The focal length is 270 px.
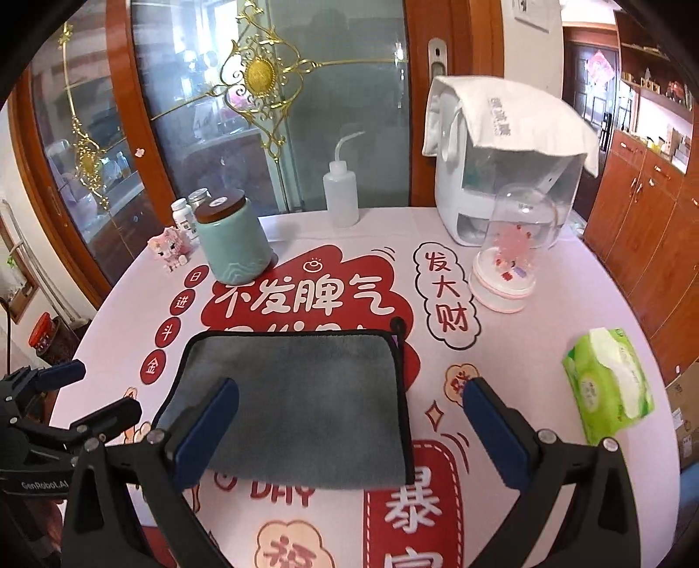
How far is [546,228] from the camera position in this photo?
0.858ft

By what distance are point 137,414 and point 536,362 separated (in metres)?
0.41

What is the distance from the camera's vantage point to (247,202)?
374 mm

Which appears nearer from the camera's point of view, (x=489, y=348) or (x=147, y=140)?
(x=489, y=348)

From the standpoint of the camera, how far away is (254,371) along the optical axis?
0.997 feet

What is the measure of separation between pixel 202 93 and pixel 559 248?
0.84 metres

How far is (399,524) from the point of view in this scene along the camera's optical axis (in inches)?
7.23

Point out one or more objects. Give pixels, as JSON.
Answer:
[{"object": "glass dome", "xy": [511, 254]}, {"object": "green tissue pack", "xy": [607, 385]}]

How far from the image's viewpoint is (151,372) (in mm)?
317

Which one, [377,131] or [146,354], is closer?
[146,354]

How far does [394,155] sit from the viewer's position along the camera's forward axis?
0.52m

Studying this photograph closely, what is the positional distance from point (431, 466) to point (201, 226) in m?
0.44

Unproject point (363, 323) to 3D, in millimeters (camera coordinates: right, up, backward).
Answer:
(17, -31, -355)

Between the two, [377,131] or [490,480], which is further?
[377,131]

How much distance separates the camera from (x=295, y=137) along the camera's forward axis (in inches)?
19.48

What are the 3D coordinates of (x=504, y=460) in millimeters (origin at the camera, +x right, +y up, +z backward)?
(53, -55, -69)

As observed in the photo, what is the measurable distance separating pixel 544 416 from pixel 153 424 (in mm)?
460

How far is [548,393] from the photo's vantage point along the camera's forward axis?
9.87 inches
